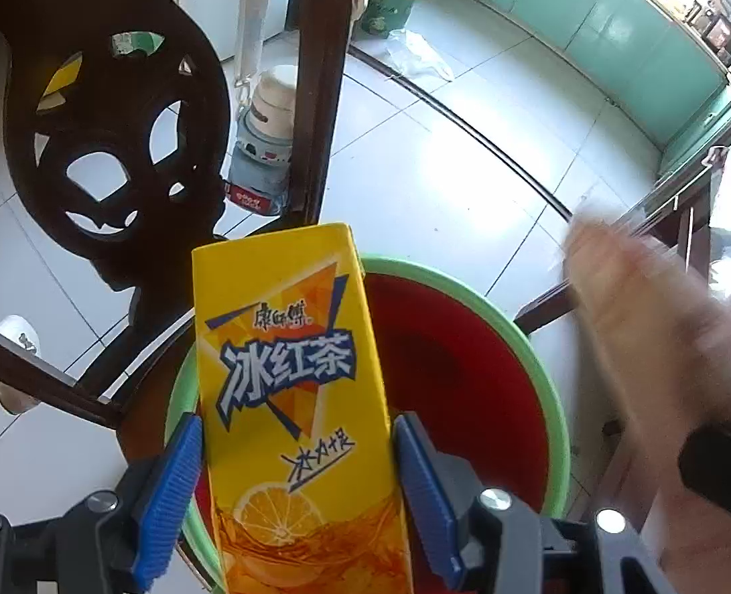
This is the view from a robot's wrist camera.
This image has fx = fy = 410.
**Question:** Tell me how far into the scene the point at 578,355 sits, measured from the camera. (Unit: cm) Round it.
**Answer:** 110 centimetres

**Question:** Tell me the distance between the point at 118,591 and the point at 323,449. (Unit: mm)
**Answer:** 68 millimetres

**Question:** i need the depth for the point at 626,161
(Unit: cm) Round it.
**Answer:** 171 centimetres

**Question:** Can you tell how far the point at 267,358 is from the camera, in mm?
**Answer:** 116 millimetres

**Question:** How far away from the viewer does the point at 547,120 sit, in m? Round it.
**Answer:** 1.60 metres

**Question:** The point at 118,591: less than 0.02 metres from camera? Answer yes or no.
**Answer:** no

